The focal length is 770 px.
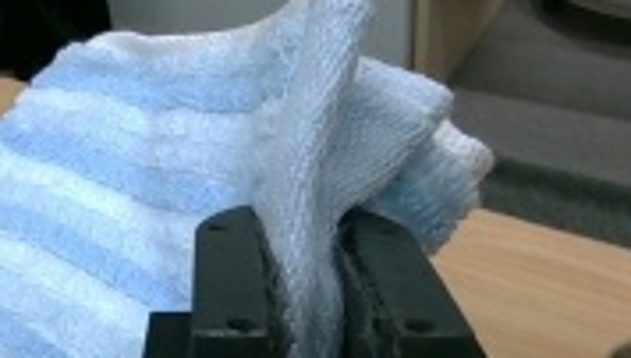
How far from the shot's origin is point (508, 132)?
1553mm

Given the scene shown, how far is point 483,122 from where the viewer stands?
5.202 ft

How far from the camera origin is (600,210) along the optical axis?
1.390 metres

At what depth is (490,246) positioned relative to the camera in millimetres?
452

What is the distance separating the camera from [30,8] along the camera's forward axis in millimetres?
1528

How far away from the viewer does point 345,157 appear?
0.117 meters

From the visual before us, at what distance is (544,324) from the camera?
404mm

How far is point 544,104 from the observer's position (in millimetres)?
1619

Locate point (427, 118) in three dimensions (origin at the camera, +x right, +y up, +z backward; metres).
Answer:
(0.017, 0.009, -0.122)

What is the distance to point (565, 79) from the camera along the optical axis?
1.694m

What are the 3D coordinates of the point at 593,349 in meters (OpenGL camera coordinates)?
(0.135, -0.084, -0.389)

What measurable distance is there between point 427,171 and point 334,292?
0.129 ft

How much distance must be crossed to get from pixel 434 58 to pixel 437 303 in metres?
1.534

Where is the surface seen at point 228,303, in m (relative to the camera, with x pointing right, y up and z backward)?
(-0.010, -0.013, -0.082)
